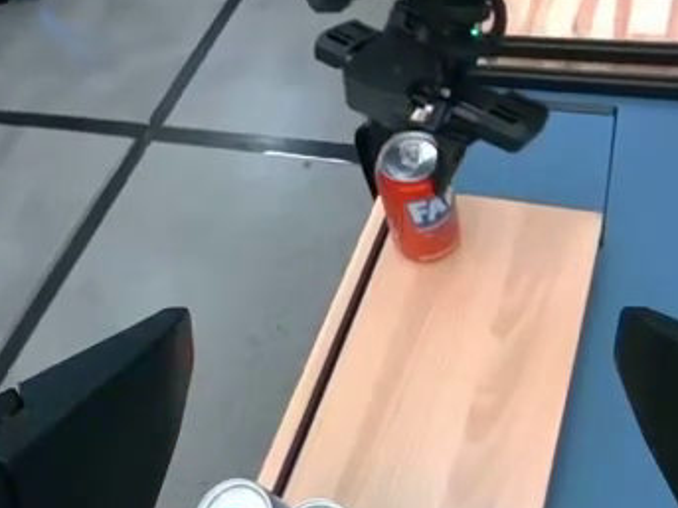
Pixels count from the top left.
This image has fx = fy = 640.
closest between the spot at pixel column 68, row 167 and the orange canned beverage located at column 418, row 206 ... The orange canned beverage located at column 418, row 206
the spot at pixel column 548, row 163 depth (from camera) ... 0.7 m
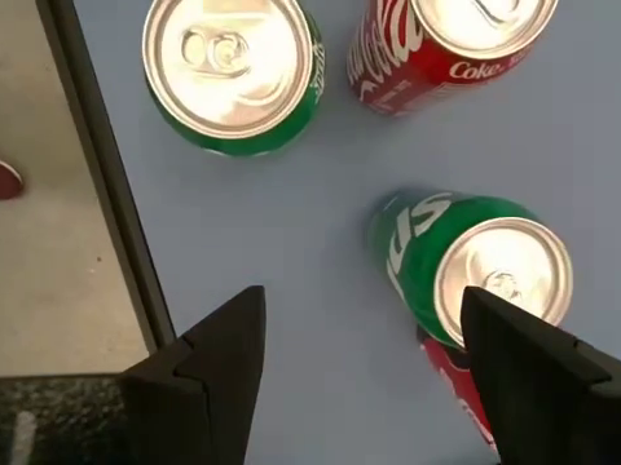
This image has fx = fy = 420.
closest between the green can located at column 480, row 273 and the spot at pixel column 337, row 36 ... The green can located at column 480, row 273
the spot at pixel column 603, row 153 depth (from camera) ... 0.3 m
